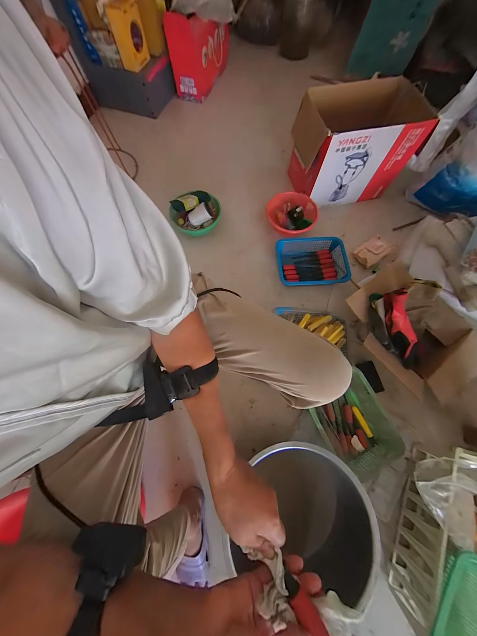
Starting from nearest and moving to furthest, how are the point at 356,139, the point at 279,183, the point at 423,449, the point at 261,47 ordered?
the point at 423,449 < the point at 356,139 < the point at 279,183 < the point at 261,47

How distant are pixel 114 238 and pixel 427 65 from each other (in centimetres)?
224.7

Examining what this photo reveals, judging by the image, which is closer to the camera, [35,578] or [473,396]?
[35,578]

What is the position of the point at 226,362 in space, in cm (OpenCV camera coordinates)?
(-2.2, 7.9, 36.2)

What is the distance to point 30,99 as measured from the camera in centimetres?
8.5

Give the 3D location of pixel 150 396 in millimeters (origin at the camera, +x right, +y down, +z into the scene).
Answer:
(-117, 104, 268)

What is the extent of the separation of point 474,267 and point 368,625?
45.06 inches

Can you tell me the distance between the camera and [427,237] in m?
0.82

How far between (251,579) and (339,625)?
0.348 feet

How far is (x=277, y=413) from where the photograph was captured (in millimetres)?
719

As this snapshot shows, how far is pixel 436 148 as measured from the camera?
0.93m

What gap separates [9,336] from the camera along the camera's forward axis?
109 mm

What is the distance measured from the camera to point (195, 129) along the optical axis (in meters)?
1.38

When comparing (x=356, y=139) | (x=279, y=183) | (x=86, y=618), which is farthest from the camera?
(x=279, y=183)

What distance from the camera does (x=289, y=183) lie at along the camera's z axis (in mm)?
1168

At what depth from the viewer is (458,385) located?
0.75 m

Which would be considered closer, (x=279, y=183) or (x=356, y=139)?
(x=356, y=139)

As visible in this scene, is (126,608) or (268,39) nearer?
(126,608)

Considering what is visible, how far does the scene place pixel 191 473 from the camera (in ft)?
2.22

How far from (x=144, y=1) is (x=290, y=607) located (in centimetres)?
201.4

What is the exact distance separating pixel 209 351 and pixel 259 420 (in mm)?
560

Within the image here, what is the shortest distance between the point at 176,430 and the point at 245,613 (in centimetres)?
53.1

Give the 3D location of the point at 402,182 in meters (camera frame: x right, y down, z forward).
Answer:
(0.965, -0.798, 1.183)
